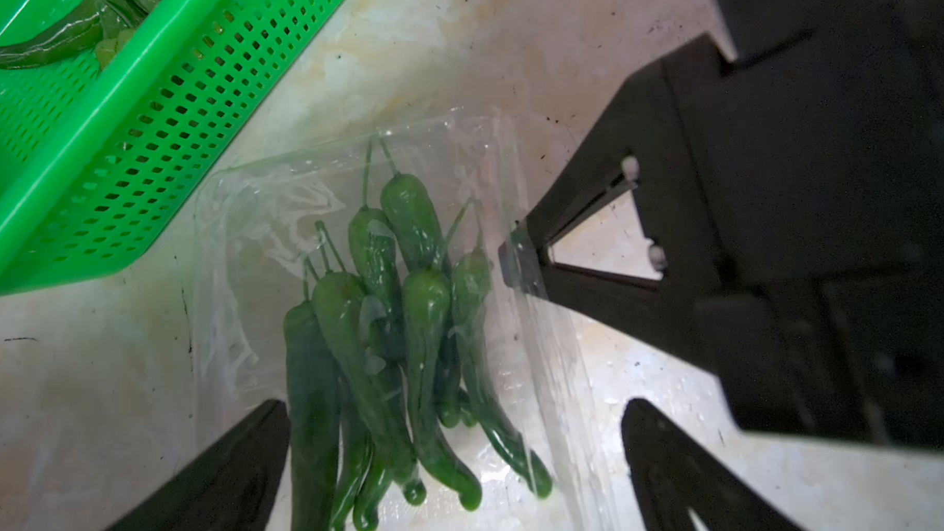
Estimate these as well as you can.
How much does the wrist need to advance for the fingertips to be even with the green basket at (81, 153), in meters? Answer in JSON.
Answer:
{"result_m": 0.064}
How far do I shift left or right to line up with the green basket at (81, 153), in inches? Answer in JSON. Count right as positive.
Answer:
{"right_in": -5.4}
